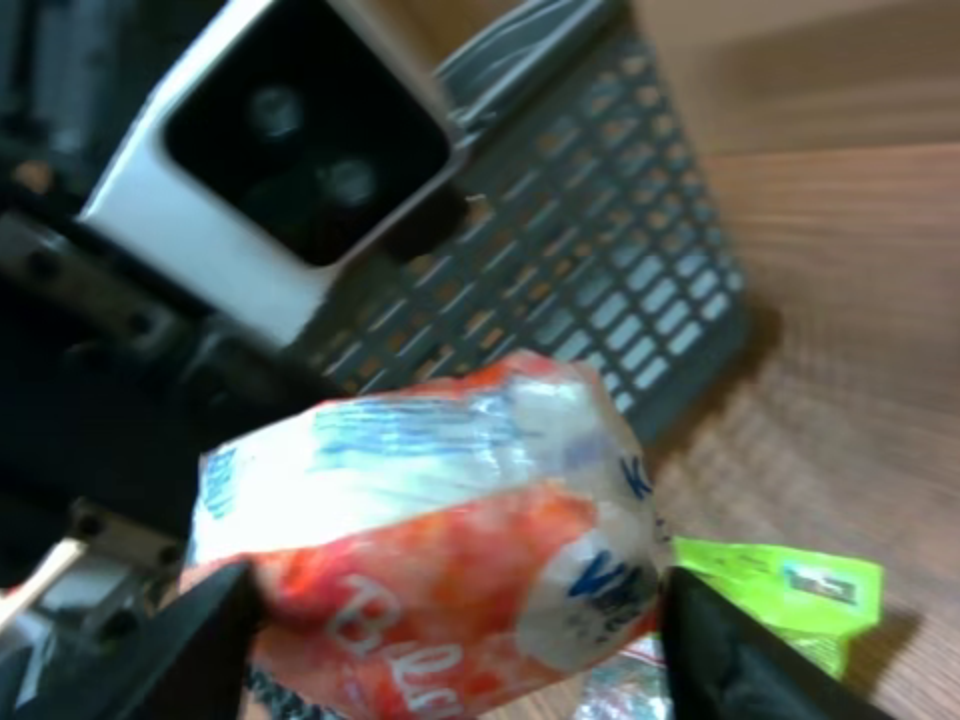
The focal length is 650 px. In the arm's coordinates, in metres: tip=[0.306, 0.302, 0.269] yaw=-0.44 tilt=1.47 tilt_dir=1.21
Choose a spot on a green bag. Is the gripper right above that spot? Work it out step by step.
Green bag: at (809, 593)
Where the gripper would land: (499, 633)
Error right in the image: about 0.026 m
Error up in the image: about 0.146 m
Image right, in the arm's axes = (cos(yaw), sin(yaw)) = (cos(-0.44), sin(-0.44)) = (0.905, -0.426)
Image up, in the arm's axes = (-sin(yaw), cos(yaw)) = (0.426, 0.905)
Move = error right * image right + error up * image up = 0.026 * (0.905, -0.426) + 0.146 * (0.426, 0.905) = (0.086, 0.121) m
Goal = tip + move = (0.306, 0.302) + (0.086, 0.121) = (0.392, 0.423) m
Distance to move = sqrt(0.086^2 + 0.121^2) = 0.148 m
Lined up (within 0.02 m)? 0.148 >= 0.02, so no
